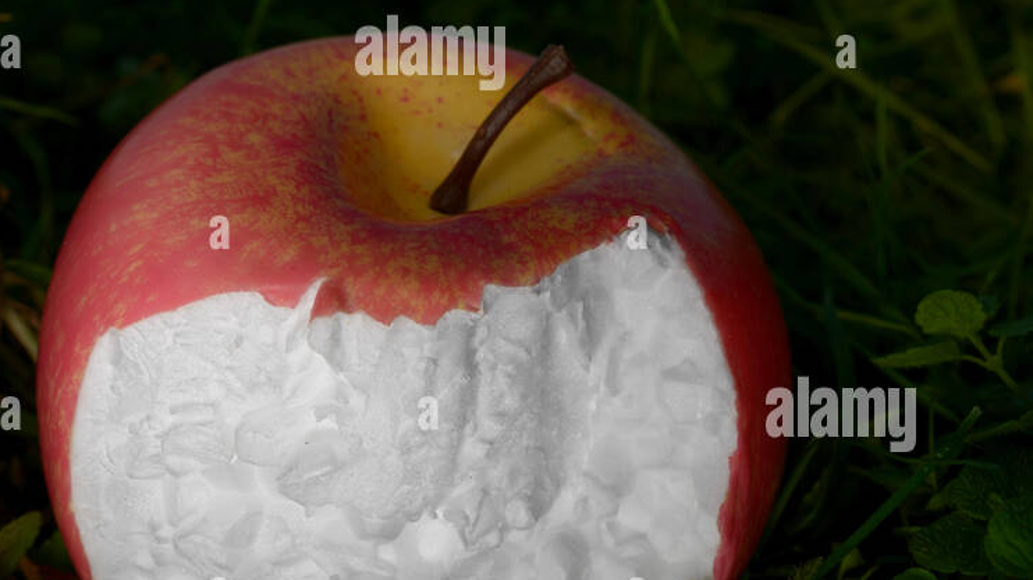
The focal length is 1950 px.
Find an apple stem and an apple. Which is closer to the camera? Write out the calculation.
Apple stem: pixel (496, 124), depth ≈ 21.7 cm
Apple: pixel (405, 404), depth ≈ 19.2 cm
Compare the depths: 19.2 < 21.7
Closer: apple
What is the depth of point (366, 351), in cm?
19.3
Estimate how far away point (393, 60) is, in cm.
23.6
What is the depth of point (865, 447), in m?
0.23
